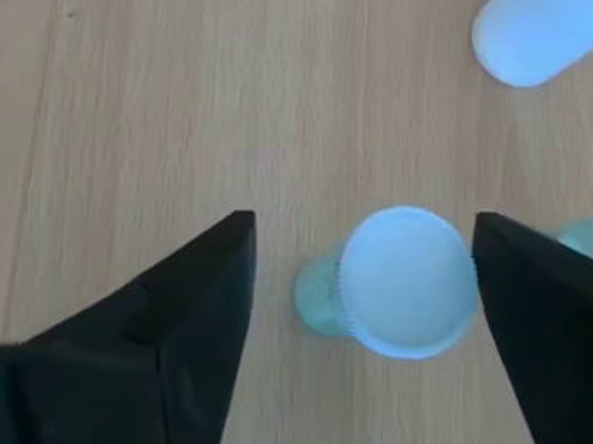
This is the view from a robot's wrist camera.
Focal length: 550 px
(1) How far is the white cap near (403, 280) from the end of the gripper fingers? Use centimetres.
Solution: The white cap near (403, 280) sits 1.5 centimetres from the gripper's fingertips.
